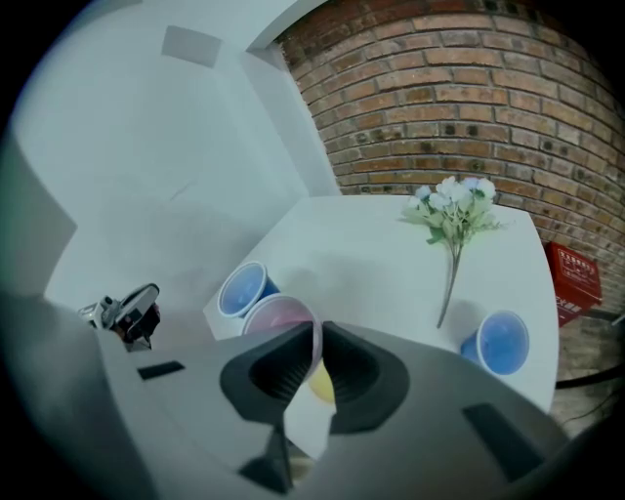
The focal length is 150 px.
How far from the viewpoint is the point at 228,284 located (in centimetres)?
17.3

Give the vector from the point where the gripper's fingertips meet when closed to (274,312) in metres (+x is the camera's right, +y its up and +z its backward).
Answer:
(-0.034, -0.004, -0.017)

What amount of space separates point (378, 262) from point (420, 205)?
0.155m

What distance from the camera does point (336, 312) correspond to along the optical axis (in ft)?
0.826

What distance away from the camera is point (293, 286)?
1.077ft

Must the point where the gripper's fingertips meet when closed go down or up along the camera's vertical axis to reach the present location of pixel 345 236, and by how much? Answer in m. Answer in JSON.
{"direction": "up", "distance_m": 0.084}

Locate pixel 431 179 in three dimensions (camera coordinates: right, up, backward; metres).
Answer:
(0.432, 0.271, -0.461)

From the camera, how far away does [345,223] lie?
410 mm

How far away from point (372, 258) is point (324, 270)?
0.108m

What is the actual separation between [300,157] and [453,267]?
620 mm

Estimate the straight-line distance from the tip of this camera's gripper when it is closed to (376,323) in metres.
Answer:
0.159

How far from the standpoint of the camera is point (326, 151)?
24.32 inches

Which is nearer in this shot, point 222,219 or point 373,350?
point 373,350

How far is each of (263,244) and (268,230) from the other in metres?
0.172

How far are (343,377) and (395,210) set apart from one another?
15.50 inches

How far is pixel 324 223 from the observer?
17.67 inches

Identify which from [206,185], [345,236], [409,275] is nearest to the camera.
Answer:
[409,275]

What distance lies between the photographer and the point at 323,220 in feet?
1.514

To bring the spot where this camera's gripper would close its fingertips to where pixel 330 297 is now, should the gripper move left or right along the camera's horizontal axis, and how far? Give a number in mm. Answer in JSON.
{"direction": "right", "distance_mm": 28}

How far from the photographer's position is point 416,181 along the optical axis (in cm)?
50.2

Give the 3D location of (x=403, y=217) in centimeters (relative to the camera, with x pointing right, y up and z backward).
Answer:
(21.2, 8.0, -33.9)

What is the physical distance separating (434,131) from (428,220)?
365 mm

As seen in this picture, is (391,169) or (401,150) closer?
(401,150)

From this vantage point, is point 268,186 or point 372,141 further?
point 268,186

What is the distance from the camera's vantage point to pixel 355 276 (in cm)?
28.6

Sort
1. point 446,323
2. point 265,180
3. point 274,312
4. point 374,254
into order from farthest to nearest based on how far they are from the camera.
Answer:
point 265,180
point 374,254
point 446,323
point 274,312

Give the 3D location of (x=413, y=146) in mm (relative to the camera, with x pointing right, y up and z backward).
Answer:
(337, 368, -415)
